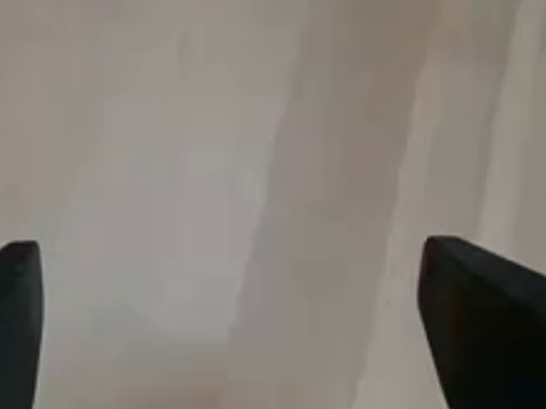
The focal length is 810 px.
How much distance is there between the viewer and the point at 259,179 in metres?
0.311

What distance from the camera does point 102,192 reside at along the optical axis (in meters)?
0.299

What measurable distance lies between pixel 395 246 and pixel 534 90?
0.089 metres

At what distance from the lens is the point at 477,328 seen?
9.7cm

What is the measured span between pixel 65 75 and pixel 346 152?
112 mm

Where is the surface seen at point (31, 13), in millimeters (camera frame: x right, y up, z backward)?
(-96, 76, -308)

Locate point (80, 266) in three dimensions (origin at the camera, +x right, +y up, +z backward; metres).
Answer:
(-0.071, -0.023, -0.291)

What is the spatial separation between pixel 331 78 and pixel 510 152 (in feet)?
0.246

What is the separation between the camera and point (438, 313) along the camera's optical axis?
4.26 inches

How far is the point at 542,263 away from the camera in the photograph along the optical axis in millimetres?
325

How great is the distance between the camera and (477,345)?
97mm

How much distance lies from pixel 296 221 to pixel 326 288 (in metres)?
0.027

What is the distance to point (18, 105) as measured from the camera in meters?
0.300

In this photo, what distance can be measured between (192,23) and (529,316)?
254 mm

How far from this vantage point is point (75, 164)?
0.299m

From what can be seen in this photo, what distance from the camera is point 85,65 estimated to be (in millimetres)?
308

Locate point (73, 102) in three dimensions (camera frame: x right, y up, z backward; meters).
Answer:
(-0.077, 0.039, -0.304)

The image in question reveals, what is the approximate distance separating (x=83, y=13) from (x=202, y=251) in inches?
4.16

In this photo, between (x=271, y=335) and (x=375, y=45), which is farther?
(x=375, y=45)
